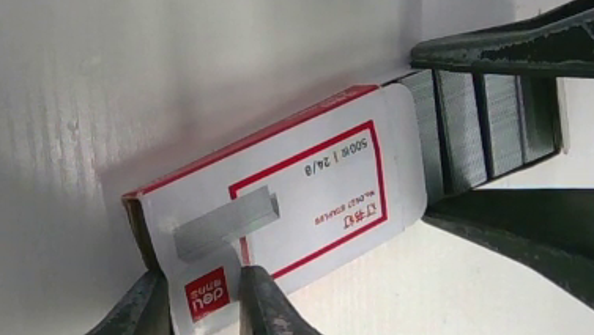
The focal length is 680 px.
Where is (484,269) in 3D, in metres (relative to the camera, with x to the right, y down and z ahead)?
(0.058, 0.033, 0.222)

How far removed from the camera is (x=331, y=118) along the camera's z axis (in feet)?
0.51

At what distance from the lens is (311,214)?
15.5 cm

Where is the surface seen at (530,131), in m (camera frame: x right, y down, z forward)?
(0.065, -0.010, 0.203)

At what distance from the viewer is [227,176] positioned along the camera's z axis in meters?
0.14

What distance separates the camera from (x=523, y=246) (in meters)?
0.16

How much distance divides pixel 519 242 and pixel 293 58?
0.212ft

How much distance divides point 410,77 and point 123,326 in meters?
0.10

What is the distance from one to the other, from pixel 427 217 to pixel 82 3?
0.10 meters

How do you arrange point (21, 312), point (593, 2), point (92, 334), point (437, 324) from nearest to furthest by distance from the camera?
1. point (92, 334)
2. point (21, 312)
3. point (593, 2)
4. point (437, 324)

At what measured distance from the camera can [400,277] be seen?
0.20 metres

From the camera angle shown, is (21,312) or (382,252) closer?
(21,312)

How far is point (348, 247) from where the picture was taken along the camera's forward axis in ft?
0.54

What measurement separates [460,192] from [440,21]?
0.05 meters

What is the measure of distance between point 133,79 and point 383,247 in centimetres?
8.9

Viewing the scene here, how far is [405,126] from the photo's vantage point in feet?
0.56

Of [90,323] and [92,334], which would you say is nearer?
[92,334]

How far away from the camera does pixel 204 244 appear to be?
0.458ft

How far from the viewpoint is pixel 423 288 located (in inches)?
8.05

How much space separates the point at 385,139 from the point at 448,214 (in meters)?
0.03

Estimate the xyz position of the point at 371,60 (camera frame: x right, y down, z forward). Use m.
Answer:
(0.017, -0.026, 0.172)

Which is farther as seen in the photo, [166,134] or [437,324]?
[437,324]

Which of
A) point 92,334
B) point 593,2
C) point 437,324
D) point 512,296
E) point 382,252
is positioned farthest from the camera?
point 512,296
